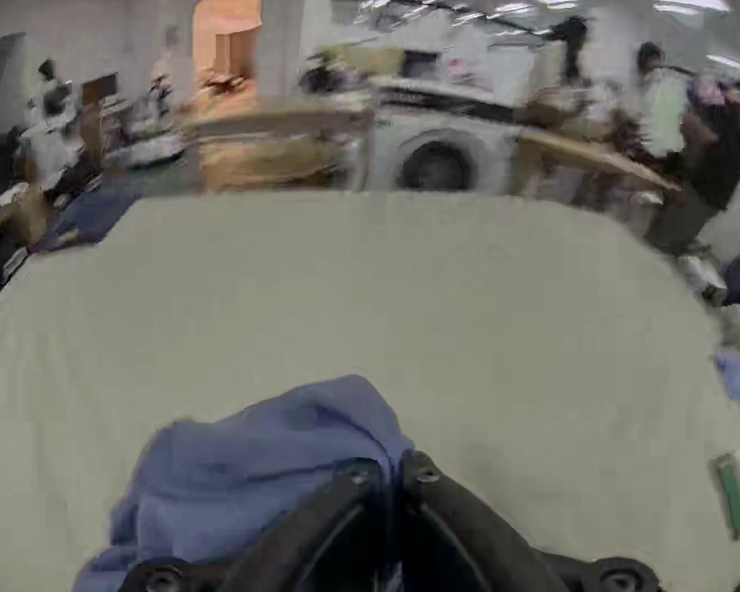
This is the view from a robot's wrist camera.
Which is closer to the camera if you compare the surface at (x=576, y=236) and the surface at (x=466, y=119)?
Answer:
the surface at (x=576, y=236)
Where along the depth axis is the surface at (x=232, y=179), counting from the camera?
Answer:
127.4 cm
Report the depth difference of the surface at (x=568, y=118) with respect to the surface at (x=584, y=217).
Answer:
31.7 cm
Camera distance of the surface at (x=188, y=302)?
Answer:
46.7 cm
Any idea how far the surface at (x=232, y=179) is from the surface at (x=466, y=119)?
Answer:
100.9 cm
